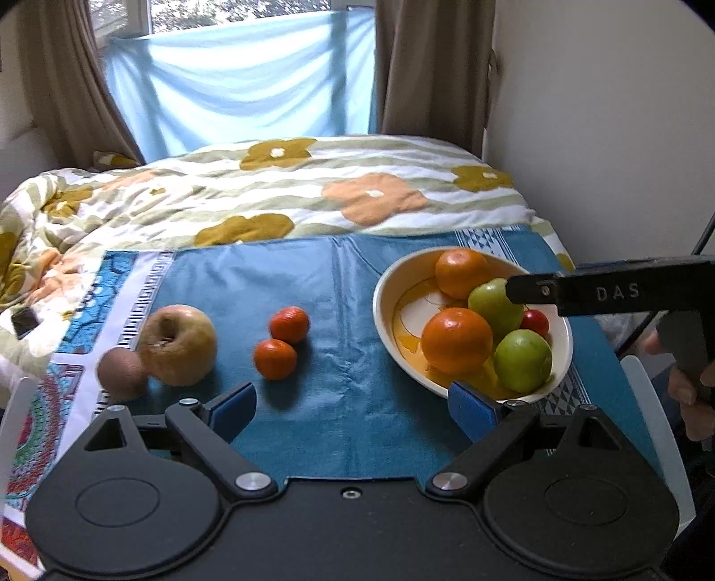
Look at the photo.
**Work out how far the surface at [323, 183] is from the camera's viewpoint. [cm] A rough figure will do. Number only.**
94

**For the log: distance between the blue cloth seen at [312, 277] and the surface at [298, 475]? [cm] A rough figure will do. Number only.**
22

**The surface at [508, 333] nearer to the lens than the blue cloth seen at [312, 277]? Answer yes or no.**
yes

